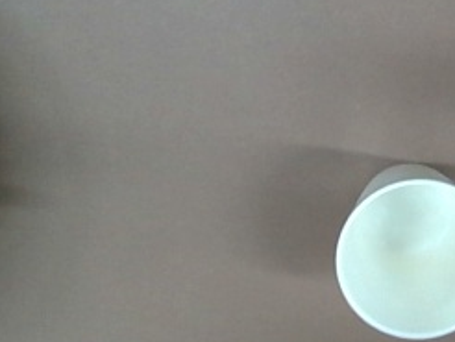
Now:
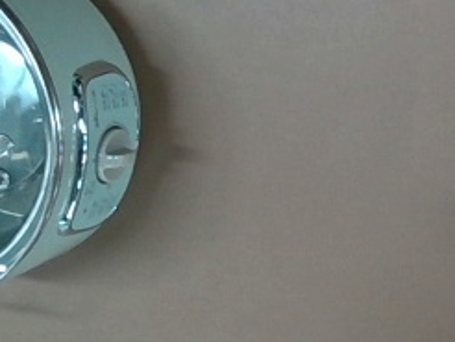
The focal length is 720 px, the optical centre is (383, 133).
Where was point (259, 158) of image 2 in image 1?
[123, 201]
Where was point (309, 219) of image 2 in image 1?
[196, 285]
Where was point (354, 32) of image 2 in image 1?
[257, 25]
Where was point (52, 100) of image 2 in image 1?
out of view
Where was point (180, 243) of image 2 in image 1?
[10, 320]
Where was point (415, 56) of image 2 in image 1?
[344, 61]
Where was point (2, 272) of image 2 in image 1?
out of view
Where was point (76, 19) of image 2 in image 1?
out of view
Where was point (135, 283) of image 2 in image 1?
out of view
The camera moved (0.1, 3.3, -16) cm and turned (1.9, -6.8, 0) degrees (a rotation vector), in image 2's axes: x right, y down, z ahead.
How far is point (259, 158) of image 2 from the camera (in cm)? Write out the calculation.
Same point in image 1: (123, 201)
Lens distortion: small
Without the rotation = (123, 201) rotated by (-1.9, 6.8, 0) degrees = (215, 222)
Shift in y = 222 - 158 = 64 px
Pixels from centre = 222 - 133 = 89 px
Depth = (focal length * move down - pixels from centre * move ahead) / shift = (720 * 3.3 - 89 * (-16)) / 64 = (2376 - (-1424)) / 64 = 3800 / 64 = 59.4 cm
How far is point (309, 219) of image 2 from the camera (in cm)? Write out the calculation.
Same point in image 1: (196, 285)
Lens distortion: small
Without the rotation = (196, 285) rotated by (-1.9, 6.8, 0) degrees = (284, 306)
Shift in y = 306 - 219 = 87 px
Pixels from centre = 306 - 133 = 173 px
Depth = (focal length * move down - pixels from centre * move ahead) / shift = (720 * 3.3 - 173 * (-16)) / 87 = (2376 - (-2768)) / 87 = 5144 / 87 = 59.1 cm
